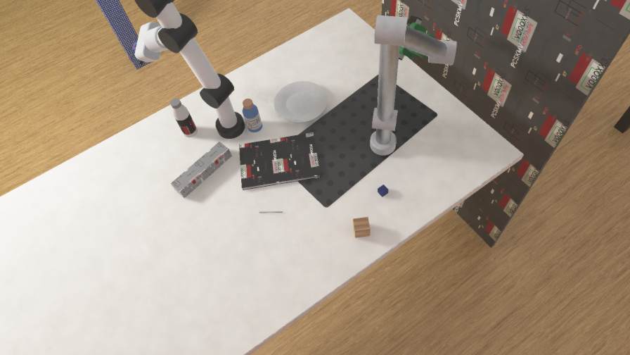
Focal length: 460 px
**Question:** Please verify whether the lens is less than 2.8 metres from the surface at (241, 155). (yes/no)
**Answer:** yes

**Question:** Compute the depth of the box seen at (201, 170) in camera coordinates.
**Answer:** approx. 1.33 metres

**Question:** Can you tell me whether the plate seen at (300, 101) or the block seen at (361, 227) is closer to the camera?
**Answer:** the block

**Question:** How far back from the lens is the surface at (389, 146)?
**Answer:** approx. 1.33 metres

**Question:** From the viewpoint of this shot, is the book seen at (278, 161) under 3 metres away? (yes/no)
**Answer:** yes

